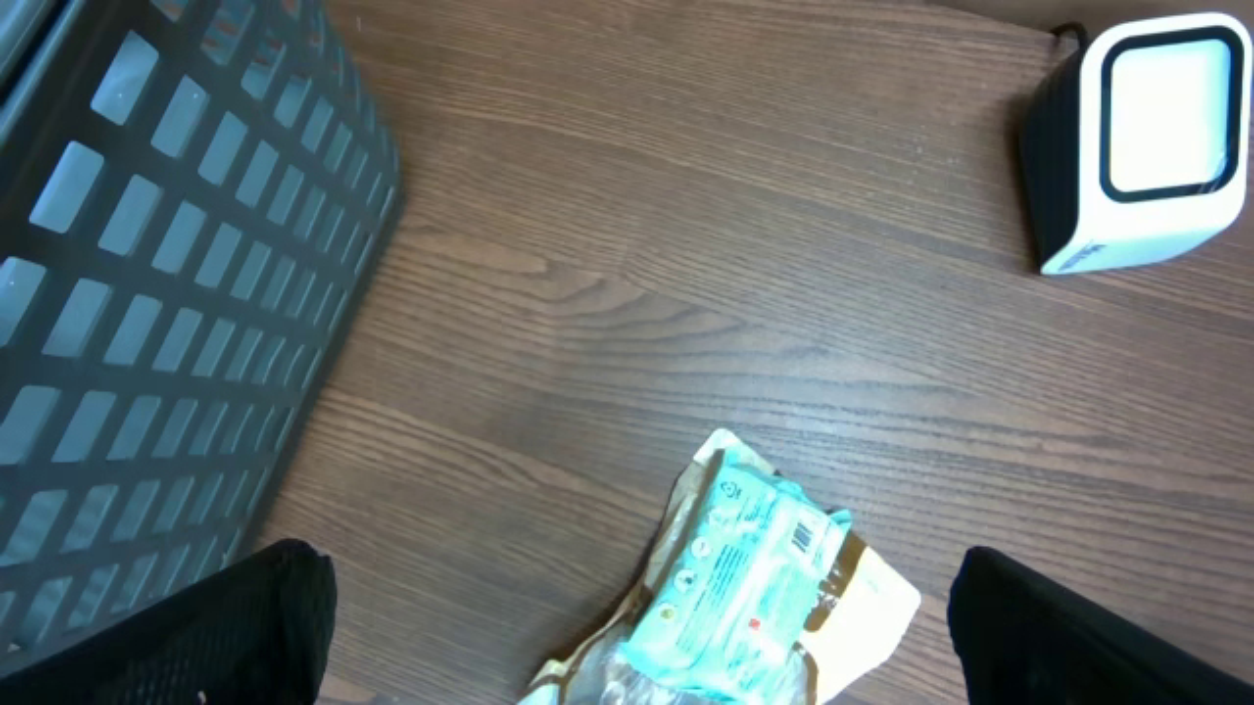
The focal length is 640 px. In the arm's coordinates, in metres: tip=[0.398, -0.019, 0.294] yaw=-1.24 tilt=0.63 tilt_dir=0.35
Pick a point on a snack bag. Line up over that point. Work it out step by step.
Snack bag: at (769, 608)
Where the gripper would land: (635, 495)
Error right in the image ≈ 0.071 m
Error up in the image ≈ -0.056 m
Image right, in the arm's axes = (cos(yaw), sin(yaw)) = (cos(-1.24), sin(-1.24)) = (0.325, -0.946)
Image up, in the arm's axes = (-sin(yaw), cos(yaw)) = (0.946, 0.325)
Move = error right · image right + error up · image up = 0.071 · (0.325, -0.946) + (-0.056) · (0.946, 0.325) = (-0.030, -0.085) m
New position = tip + move = (0.398, -0.019) + (-0.030, -0.085) = (0.368, -0.104) m
Distance to move = √((-0.030)² + (-0.085)²) = 0.090 m
Lined up already (within 0.02 m)? 0.090 ≥ 0.02, so no
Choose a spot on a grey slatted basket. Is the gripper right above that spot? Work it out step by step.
Grey slatted basket: at (202, 198)
Where the gripper would land: (635, 495)
Error right in the image ≈ -0.160 m
Error up in the image ≈ 0.112 m
Image right, in the arm's axes = (cos(yaw), sin(yaw)) = (cos(-1.24), sin(-1.24)) = (0.325, -0.946)
Image up, in the arm's axes = (-sin(yaw), cos(yaw)) = (0.946, 0.325)
Move = error right · image right + error up · image up = -0.160 · (0.325, -0.946) + 0.112 · (0.946, 0.325) = (0.054, 0.188) m
New position = tip + move = (0.398, -0.019) + (0.054, 0.188) = (0.452, 0.169) m
Distance to move = √(0.054² + 0.188²) = 0.196 m
Lined up (within 0.02 m)? 0.196 ≥ 0.02, so no
